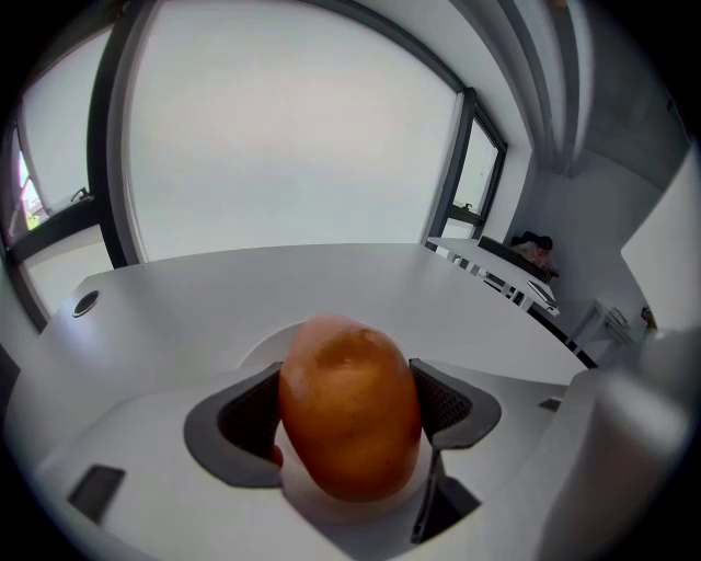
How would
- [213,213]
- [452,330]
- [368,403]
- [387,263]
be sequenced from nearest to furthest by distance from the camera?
[368,403] < [452,330] < [387,263] < [213,213]

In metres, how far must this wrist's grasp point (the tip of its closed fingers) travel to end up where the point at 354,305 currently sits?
0.120

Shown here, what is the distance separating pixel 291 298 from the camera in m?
0.220

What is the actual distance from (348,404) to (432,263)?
1.352 ft

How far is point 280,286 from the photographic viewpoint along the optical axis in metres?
0.236

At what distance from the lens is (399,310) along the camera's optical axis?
0.234 m

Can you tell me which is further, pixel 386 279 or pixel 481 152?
pixel 481 152

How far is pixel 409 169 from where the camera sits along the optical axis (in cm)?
78.4

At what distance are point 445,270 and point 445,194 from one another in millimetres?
885

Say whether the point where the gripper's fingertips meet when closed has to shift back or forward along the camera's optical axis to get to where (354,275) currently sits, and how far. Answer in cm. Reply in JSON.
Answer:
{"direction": "forward", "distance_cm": 18.2}

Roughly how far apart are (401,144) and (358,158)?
274 mm

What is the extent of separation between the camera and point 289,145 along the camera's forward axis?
1.572ft

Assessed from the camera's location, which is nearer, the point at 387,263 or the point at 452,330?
the point at 452,330

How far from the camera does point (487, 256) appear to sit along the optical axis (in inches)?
27.30

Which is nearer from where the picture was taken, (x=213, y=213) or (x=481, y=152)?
(x=213, y=213)

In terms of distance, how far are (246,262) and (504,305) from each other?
54.1 cm

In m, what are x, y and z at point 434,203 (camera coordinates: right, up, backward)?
(0.580, 0.544, -1.016)

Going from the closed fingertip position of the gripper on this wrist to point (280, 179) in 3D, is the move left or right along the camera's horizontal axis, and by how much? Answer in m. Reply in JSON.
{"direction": "left", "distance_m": 0.268}

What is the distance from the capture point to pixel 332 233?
782 millimetres

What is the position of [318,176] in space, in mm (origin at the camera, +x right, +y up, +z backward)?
(-131, 424, -599)

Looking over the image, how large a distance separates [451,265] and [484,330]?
234 millimetres

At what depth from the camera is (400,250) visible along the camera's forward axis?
433 mm

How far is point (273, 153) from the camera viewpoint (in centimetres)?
47.1

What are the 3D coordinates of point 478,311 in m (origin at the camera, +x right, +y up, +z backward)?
(0.236, -0.056, -0.260)

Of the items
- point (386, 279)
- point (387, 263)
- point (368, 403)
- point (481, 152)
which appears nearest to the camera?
point (368, 403)

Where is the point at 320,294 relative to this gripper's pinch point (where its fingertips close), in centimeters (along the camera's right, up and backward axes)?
(-5.2, 3.5, -12.7)

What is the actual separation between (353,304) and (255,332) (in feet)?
0.426
